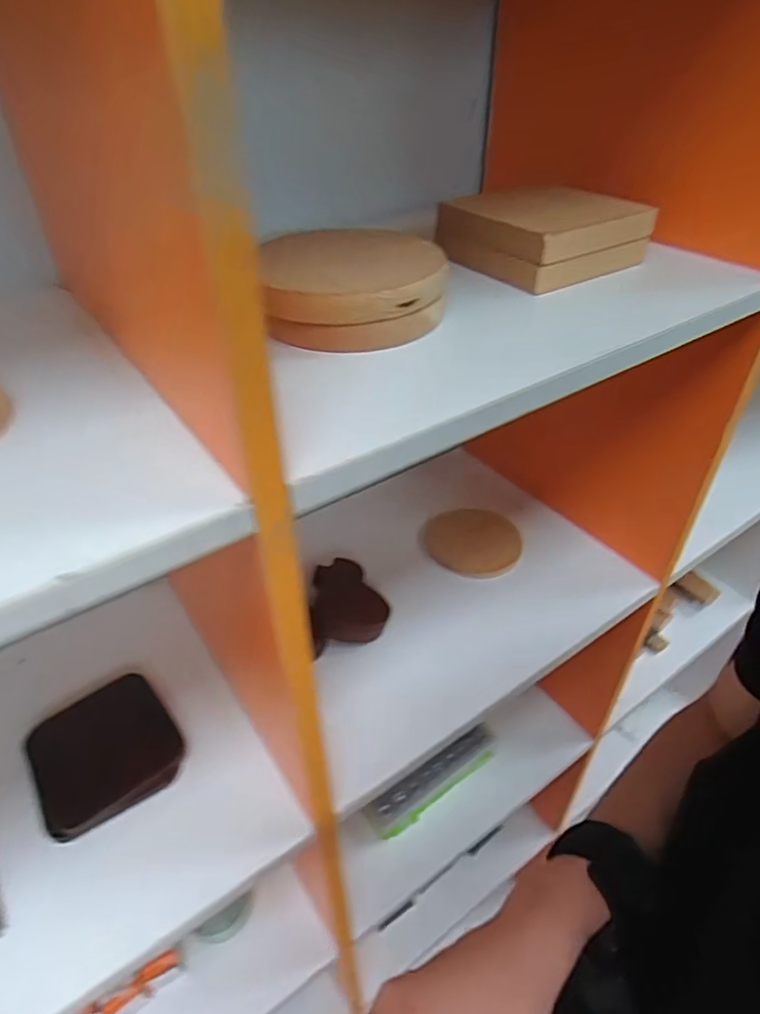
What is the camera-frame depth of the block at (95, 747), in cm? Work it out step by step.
Edge pixels: (39, 807), (179, 727)
Actual size parallel to the image plane: about 12.2 cm
Apparent size = sqrt((179 - 39)^2 + (807 - 727)^2) = 161 px
Focal length: about 600 px
Depth = focal length * actual size / apparent size = 600 * 12.2 / 161 = 45.5 cm
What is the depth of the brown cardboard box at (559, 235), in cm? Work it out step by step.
Edge pixels: (435, 240), (650, 240)
Actual size parallel to the image plane: about 15.2 cm
Apparent size = 650 - 435 = 215 px
Depth = focal length * actual size / apparent size = 600 * 15.2 / 215 = 42.4 cm
